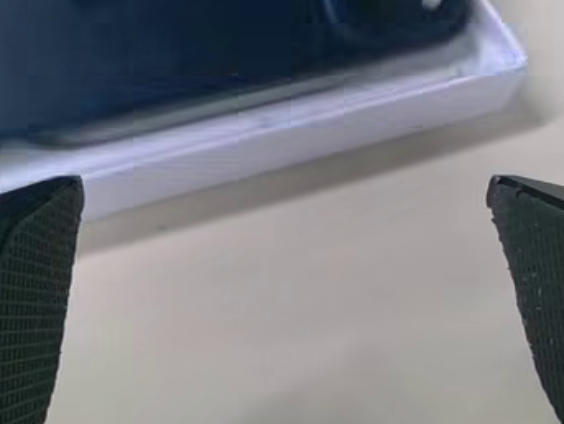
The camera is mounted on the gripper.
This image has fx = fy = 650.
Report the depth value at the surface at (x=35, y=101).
15.7 centimeters.

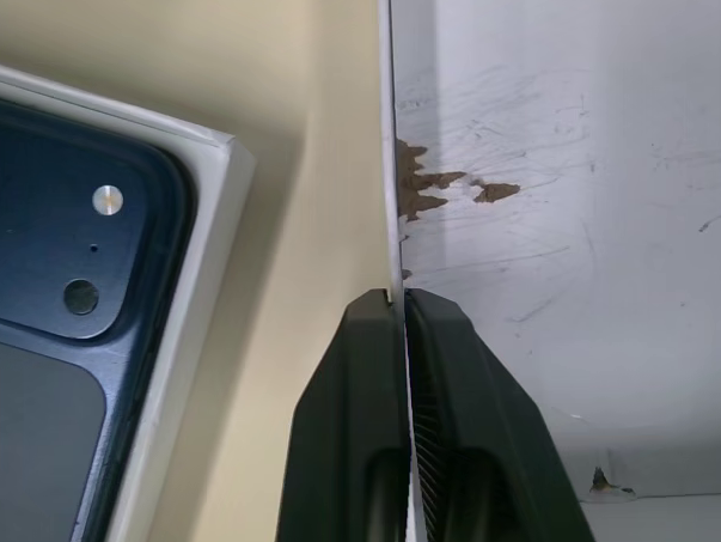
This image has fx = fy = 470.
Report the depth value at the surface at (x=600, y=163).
11.9 centimeters.

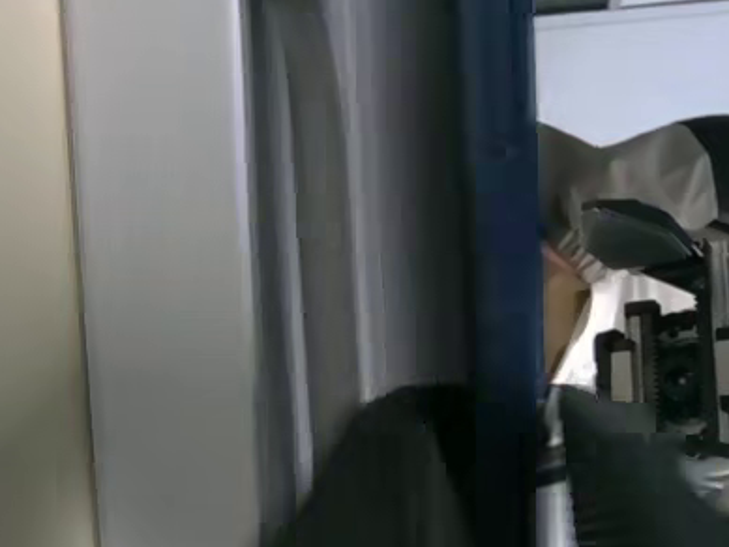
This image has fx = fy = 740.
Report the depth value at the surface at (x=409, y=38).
10.4 centimeters.

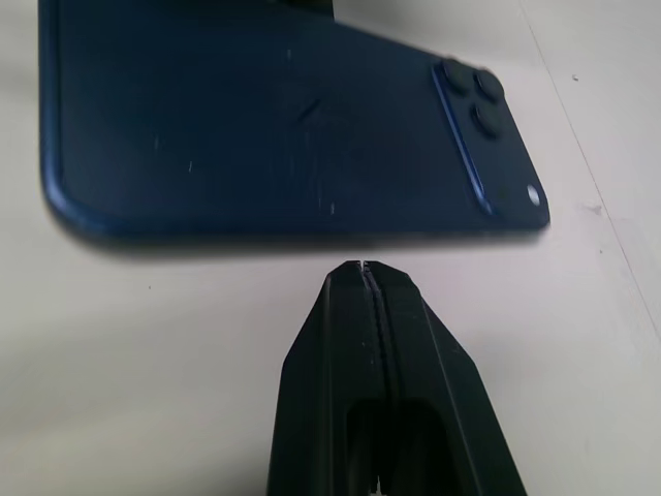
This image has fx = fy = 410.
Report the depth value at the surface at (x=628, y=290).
18.4 centimeters.

